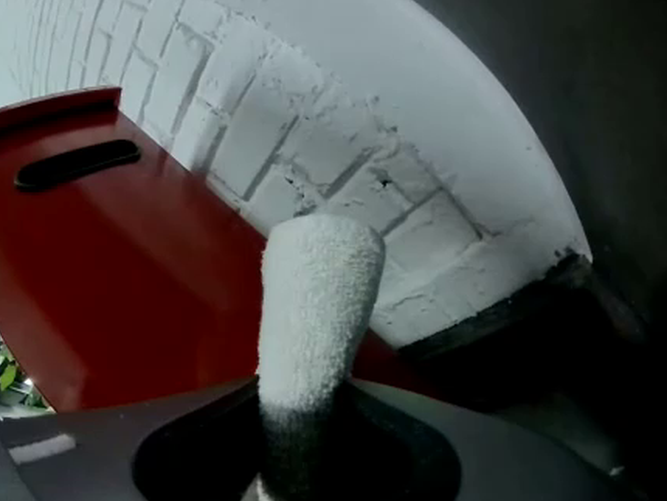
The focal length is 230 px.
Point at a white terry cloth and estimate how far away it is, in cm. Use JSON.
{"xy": [324, 262], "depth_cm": 8.7}
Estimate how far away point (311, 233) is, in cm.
8.9
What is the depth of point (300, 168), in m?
0.212
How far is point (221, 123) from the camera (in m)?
0.214
